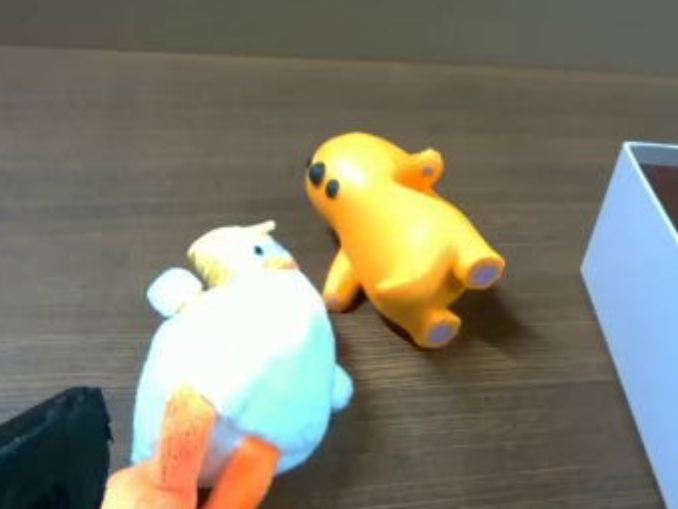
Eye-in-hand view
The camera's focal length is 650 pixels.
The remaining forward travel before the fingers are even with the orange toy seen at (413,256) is 191 mm.
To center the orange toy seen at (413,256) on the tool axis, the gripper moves 4 mm to the left and 90 mm down.
